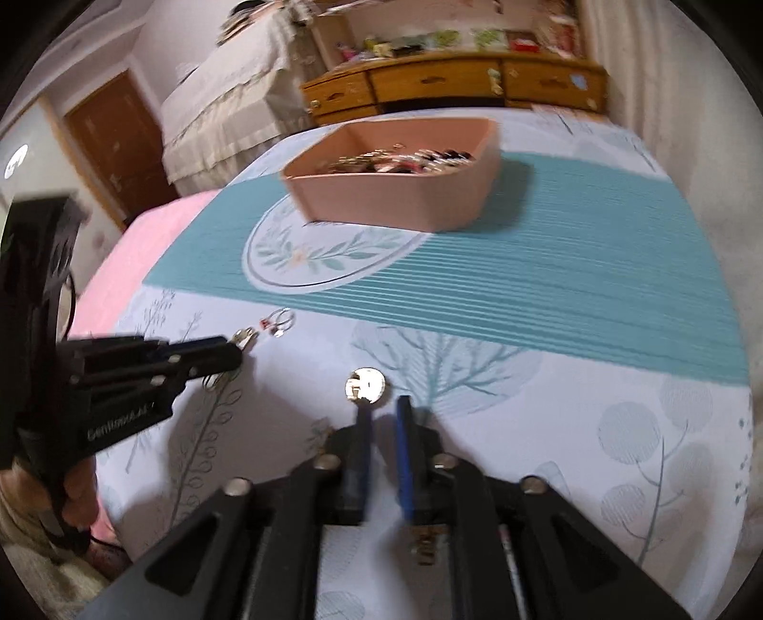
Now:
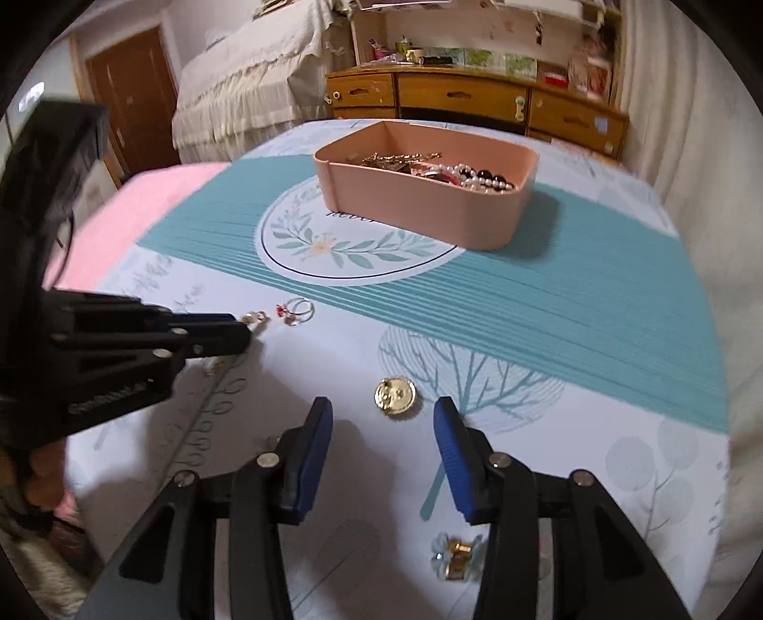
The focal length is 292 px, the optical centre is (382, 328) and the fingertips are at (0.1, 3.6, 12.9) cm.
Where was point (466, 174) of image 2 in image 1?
[429, 159]
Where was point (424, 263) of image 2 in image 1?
[392, 254]
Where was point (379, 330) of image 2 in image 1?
[351, 327]
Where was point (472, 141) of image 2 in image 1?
[433, 125]
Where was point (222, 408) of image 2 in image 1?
[224, 419]
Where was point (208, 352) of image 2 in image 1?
[204, 372]
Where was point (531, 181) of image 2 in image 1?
[498, 152]
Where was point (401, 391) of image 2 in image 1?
[370, 382]
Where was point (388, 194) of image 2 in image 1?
[354, 195]
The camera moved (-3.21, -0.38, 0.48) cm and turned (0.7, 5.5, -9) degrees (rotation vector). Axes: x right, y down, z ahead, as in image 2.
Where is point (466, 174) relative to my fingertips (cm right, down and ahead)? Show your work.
In image 1: (429, 159)
Lens distortion: large, but it has little effect on this depth
Corrected for the turn = (429, 159) rotated by (-0.7, -5.5, 9) degrees = (425, 173)
Parallax in x = 425 - 466 = -41 px
Pixels from centre = 425 - 382 = 43 px
Depth = (focal length * move right - pixels from centre * move ahead) / parallax = (292 * (-3.21) - 43 * 0.48) / (-41) = (-937.32 - 20.64) / (-41) = -957.96 / (-41) = 23.4 cm
Right of the camera ~ 7.7 cm
Down from the camera ~ -14.1 cm
From the fingertips = (right, down, depth) - fingertips = (7.7, -14.1, 23.4) - (0.1, 3.6, 12.9) = (7.6, -17.7, 10.5) cm
Between the fingers? no
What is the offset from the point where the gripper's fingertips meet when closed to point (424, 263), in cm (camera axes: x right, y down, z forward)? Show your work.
In image 1: (392, 254)
Lens distortion: small
Corrected for the turn = (392, 254) rotated by (-0.7, -5.5, 9) degrees = (375, 258)
Parallax in x = 375 - 424 = -49 px
Pixels from centre = 375 - 382 = -7 px
Depth = (focal length * move right - pixels from centre * move ahead) / parallax = (292 * (-3.21) - (-7) * 0.48) / (-49) = (-937.32 - (-3.36)) / (-49) = -933.96 / (-49) = 19.1 cm
Right of the camera ~ 2.8 cm
Down from the camera ~ -4.4 cm
From the fingertips = (right, down, depth) - fingertips = (2.8, -4.4, 19.1) - (0.1, 3.6, 12.9) = (2.7, -8.0, 6.2) cm
Between the fingers? no
